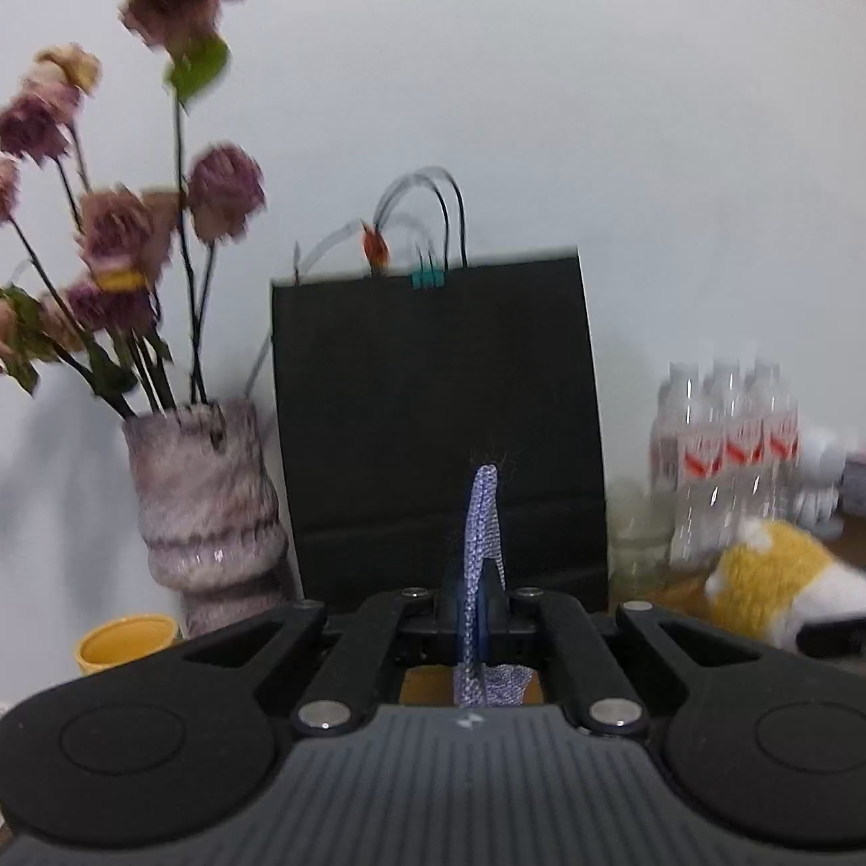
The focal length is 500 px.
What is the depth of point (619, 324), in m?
0.51
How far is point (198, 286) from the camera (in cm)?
43.6
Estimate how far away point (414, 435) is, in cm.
38.2
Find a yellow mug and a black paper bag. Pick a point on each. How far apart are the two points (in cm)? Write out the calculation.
Yellow mug: pixel (128, 639), depth ≈ 32.1 cm
Black paper bag: pixel (402, 386), depth ≈ 38.0 cm
Difference in the image plane ≈ 31.3 cm
Depth difference = 38.0 - 32.1 = 5.9 cm
Straight-line distance = √(difference in the image plane² + depth difference²) = √(31.3² + 5.9²) = 31.9 cm
